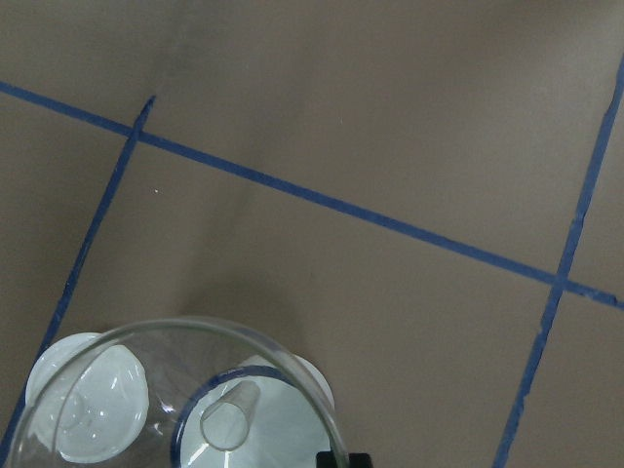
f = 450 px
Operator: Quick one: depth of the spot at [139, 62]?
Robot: Around 15.7 inches.
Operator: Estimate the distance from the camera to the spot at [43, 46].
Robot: Around 16.0 inches.
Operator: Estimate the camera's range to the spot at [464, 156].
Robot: Around 14.5 inches.
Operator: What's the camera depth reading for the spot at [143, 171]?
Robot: Around 15.4 inches.
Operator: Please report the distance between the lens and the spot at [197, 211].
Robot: Around 15.1 inches.
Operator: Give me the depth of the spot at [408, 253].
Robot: Around 14.5 inches.
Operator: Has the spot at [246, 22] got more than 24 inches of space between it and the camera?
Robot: No.
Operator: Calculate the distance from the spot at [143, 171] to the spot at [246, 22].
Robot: Around 6.2 inches.
